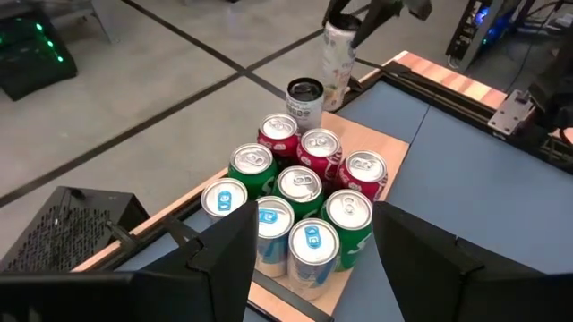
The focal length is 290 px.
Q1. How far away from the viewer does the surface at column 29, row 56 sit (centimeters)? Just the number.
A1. 191

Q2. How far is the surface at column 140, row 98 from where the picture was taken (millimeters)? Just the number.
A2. 1929

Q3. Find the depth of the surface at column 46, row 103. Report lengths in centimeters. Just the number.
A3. 190

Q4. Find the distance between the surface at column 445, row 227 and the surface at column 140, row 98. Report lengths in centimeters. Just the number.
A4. 198

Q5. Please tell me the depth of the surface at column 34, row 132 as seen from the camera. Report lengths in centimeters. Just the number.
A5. 173

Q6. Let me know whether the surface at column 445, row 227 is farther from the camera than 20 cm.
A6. yes

